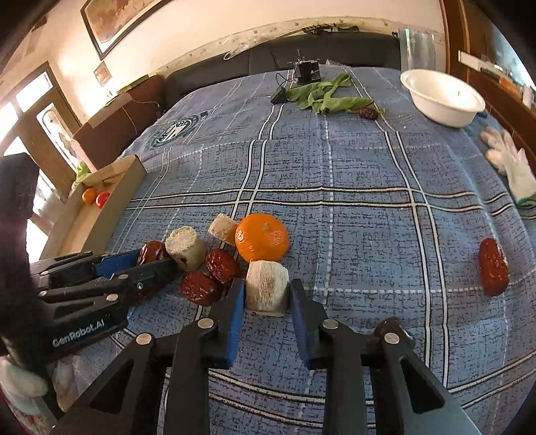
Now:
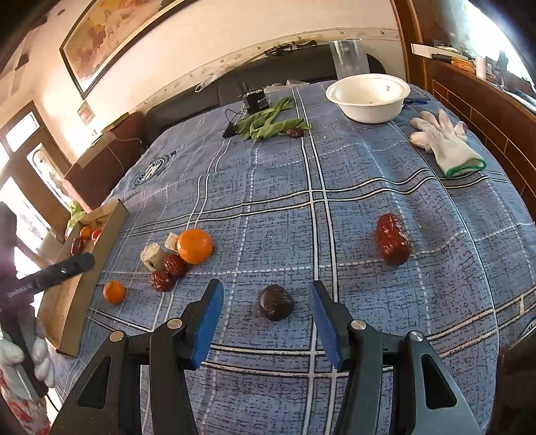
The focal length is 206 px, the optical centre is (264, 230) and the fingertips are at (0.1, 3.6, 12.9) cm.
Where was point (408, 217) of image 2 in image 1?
[497, 243]
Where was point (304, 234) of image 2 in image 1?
[409, 245]
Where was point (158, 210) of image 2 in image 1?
[187, 179]
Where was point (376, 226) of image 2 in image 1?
[478, 249]
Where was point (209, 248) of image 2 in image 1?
[285, 247]
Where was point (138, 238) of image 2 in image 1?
[157, 213]
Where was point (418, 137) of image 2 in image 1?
[495, 156]
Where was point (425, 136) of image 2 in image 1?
[501, 157]
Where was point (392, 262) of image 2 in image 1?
[491, 292]
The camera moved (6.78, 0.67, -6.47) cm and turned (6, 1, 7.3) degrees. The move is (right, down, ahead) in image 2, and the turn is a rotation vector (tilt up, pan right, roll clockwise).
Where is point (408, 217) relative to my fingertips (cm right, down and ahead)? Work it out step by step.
Match in image 1: (497, 243)
Lens distortion: too large to triangulate
Depth ≈ 15.5 cm
Right of the camera ≈ 13.2 cm
Down from the camera ≈ -1.2 cm
Offset = (right, down, depth) - fingertips = (13.2, -1.2, 15.5) - (0.1, 3.6, 12.9) = (13.1, -4.8, 2.6) cm
Between the fingers? no
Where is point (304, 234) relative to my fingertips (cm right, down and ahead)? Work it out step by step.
Match in image 1: (409, 245)
Lens distortion: too large to triangulate
Depth ≈ 18.7 cm
Right of the camera = (x - centre x) * depth / focal length = (304 - 264) * 18.7 / 206 = 3.6 cm
Down from the camera = (y - centre y) * depth / focal length = (234 - 230) * 18.7 / 206 = 0.4 cm
Offset = (right, down, depth) - fingertips = (3.6, 0.4, 18.7) - (0.1, 3.6, 12.9) = (3.5, -3.2, 5.8) cm
Between the fingers? no
